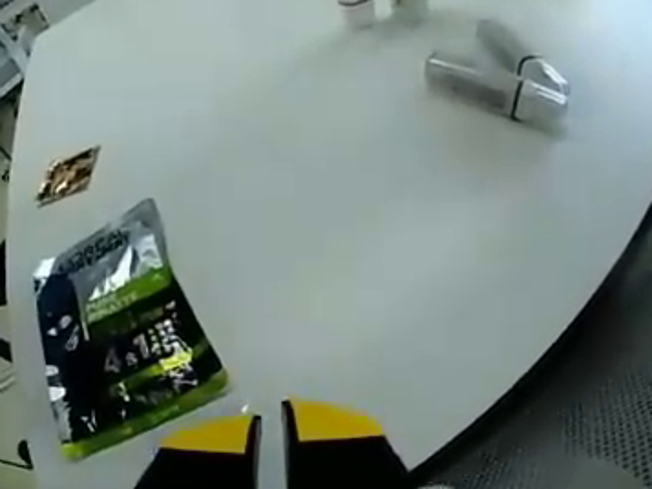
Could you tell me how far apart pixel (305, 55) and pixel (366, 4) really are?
9.5 centimetres.
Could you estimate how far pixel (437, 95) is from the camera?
29.9 centimetres.
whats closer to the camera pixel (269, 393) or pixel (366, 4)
Pixel (269, 393).
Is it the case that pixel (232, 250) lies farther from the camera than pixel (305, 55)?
No.
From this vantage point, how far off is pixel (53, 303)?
22.3 centimetres.
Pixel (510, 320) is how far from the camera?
19.1 centimetres.
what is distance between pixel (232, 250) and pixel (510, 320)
17.0 centimetres.
